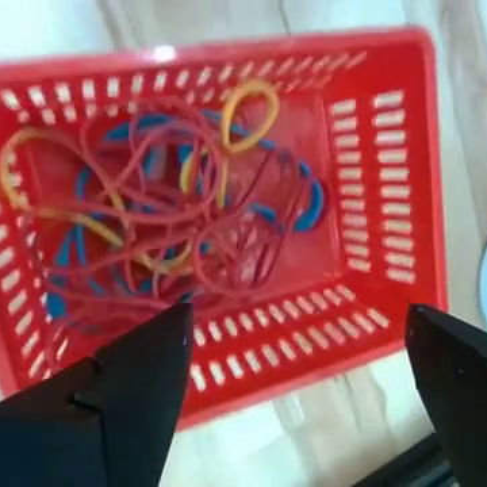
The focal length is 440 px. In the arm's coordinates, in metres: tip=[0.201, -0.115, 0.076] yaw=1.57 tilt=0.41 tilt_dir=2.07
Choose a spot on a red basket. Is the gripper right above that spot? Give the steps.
Red basket: pixel (409, 203)
Going straight down, the gripper lands at: (218, 260)
Error right in the image ~ 0.067 m
Error up in the image ~ 0.025 m
Image right, in the arm's axes = (cos(yaw), sin(yaw)) = (cos(1.57), sin(1.57)) = (0.001, 1.000)
Image up, in the arm's axes = (-sin(yaw), cos(yaw)) = (-1.000, 0.001)
Move = error right * image right + error up * image up = 0.067 * (0.001, 1.000) + 0.025 * (-1.000, 0.001) = (-0.025, 0.067) m
Goal = tip + move = (0.201, -0.115) + (-0.025, 0.067) = (0.176, -0.048) m
Distance to move = sqrt((-0.025)**2 + 0.067**2) = 0.072 m
Lined up (within 0.02 m)? 0.072 >= 0.02, so no
